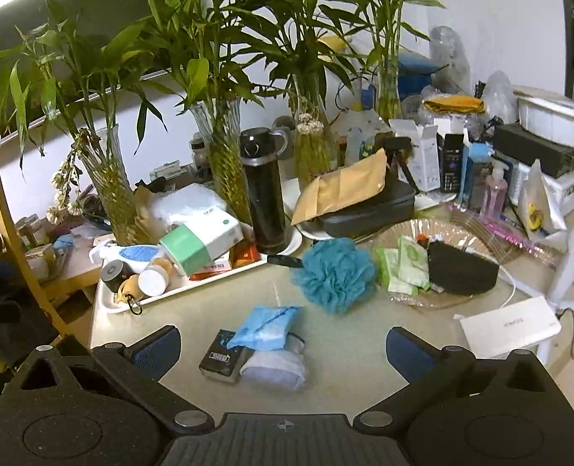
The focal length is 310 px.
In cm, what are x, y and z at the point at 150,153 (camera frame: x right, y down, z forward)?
(-51.3, -30.6, 108.8)

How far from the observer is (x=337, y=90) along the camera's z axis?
1179mm

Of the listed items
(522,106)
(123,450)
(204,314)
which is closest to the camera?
(123,450)

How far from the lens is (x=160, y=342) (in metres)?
0.104

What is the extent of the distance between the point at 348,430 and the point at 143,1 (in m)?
1.182

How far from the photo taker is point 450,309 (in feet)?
1.452

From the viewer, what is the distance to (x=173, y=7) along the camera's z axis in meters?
0.477

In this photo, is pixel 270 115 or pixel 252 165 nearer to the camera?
pixel 252 165

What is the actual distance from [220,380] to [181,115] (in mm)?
972

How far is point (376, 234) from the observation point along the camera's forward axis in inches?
24.24

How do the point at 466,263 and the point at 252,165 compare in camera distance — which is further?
the point at 252,165

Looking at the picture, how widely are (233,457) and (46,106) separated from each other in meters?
0.576

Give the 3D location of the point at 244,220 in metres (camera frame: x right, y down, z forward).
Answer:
(-0.092, -0.028, 0.686)

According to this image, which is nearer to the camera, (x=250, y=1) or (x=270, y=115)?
(x=250, y=1)

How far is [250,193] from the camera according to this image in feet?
1.867

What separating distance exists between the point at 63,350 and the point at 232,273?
1.138 feet

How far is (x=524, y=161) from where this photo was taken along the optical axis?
0.589 m

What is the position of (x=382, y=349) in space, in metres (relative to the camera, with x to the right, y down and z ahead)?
(0.135, 0.162, 0.408)

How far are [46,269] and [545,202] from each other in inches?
52.04

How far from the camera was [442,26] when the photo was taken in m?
1.103

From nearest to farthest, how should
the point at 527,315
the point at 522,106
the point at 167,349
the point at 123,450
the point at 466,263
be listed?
the point at 123,450
the point at 167,349
the point at 527,315
the point at 466,263
the point at 522,106

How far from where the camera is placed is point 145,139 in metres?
1.062

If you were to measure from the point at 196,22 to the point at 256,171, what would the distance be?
0.313m
